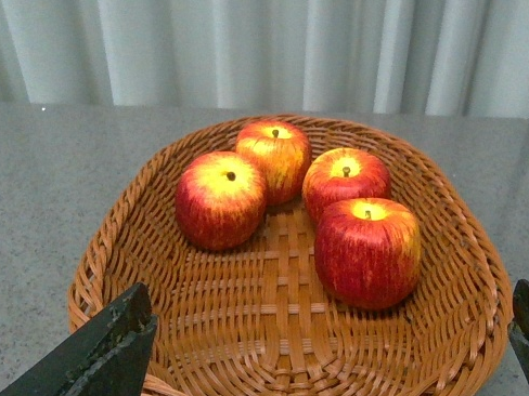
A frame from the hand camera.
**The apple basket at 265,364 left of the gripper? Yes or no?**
yes

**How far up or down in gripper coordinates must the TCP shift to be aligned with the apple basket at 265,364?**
down: 13.8 centimetres

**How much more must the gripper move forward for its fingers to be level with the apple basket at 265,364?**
about 8.9 centimetres

